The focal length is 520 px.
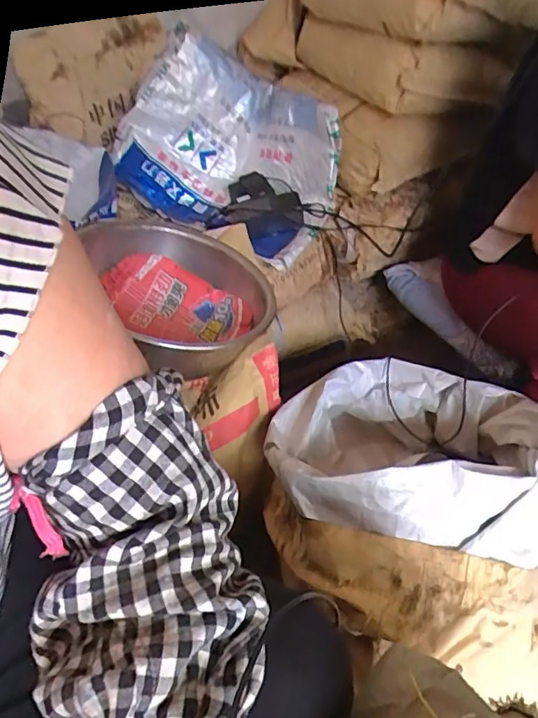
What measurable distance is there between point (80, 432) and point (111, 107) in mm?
924

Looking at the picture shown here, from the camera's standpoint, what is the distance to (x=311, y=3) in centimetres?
101.3

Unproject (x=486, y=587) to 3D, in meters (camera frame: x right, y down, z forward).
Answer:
(0.233, 0.245, 0.552)

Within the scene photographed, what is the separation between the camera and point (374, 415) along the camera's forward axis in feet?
2.687

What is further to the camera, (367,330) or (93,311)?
(367,330)

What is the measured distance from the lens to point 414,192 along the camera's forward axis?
3.297 ft

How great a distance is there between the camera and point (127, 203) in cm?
100.3

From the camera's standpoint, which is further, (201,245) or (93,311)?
(201,245)

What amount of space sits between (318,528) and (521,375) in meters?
0.463

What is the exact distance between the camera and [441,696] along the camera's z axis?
1.197 feet

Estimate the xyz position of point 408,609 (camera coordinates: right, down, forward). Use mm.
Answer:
(146, 261, 538)

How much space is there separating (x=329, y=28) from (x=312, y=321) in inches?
21.41

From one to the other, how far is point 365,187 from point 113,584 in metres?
0.850

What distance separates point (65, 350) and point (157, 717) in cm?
18.3

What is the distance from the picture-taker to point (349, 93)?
0.991m

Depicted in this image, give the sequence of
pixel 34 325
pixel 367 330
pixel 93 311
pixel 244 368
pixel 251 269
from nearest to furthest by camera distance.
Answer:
pixel 34 325 < pixel 93 311 < pixel 244 368 < pixel 251 269 < pixel 367 330

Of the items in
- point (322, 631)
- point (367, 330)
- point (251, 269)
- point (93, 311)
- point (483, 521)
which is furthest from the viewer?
point (367, 330)

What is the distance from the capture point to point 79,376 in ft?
0.835

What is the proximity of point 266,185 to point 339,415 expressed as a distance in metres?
0.487

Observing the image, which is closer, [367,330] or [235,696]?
[235,696]

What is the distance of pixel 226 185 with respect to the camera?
3.382ft

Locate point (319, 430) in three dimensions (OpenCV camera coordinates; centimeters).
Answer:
(7.1, 10.0, 72.5)

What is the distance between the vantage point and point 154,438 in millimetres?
283
